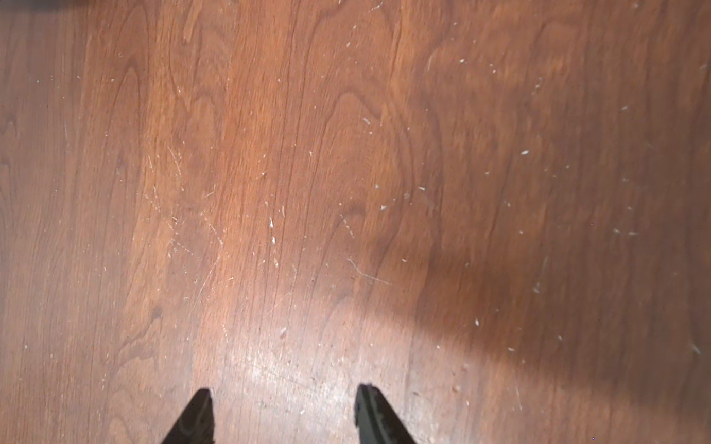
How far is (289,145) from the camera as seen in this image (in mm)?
167

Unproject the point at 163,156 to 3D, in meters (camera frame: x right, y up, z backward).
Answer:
(-0.113, 0.036, -0.188)

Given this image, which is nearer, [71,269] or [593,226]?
[593,226]

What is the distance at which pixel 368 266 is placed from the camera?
15.7 cm

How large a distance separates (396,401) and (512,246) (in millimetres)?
76

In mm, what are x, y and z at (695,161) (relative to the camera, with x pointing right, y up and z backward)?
(106, 18, -131)

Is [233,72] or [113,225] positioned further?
[113,225]

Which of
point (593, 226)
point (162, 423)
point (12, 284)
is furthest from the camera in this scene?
point (12, 284)

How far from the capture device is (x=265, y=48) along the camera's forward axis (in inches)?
6.72

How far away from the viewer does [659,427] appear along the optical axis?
13.3 centimetres

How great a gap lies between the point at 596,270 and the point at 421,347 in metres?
0.066

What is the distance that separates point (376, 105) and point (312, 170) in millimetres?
39

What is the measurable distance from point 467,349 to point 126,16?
0.257 metres

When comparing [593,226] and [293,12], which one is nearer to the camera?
[593,226]

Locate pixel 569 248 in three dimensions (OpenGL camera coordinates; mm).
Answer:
(74, -9, -139)

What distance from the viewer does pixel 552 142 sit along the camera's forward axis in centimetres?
14.1

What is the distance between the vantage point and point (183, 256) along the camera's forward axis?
0.184 meters

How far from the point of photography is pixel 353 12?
6.26 inches

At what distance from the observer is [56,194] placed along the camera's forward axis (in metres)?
0.214

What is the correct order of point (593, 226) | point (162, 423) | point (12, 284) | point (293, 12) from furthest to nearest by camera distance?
point (12, 284), point (162, 423), point (293, 12), point (593, 226)

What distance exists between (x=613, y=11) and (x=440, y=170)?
0.073 metres

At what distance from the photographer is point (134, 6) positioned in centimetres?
19.4

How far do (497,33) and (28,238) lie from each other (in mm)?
320
